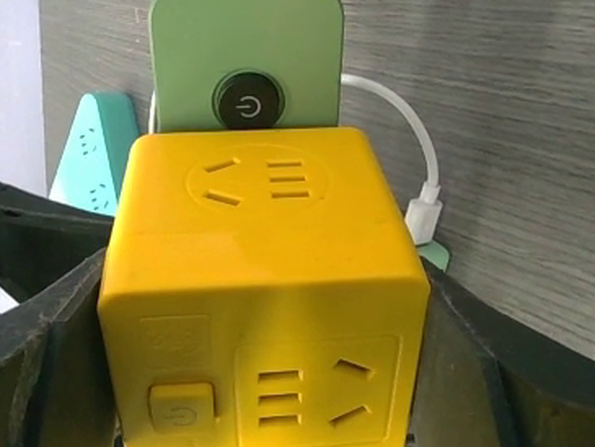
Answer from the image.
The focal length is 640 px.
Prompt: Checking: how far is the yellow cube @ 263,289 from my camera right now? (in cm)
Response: 10.9

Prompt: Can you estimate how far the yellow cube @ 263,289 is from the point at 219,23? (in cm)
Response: 6.6

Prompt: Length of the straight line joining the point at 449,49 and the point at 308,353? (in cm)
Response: 15.3

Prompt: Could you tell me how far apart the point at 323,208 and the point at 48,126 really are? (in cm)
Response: 58.8

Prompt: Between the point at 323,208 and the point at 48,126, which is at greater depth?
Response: point at 48,126

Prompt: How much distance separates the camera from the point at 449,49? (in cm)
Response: 23.0

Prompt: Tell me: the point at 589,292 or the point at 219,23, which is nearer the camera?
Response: point at 219,23

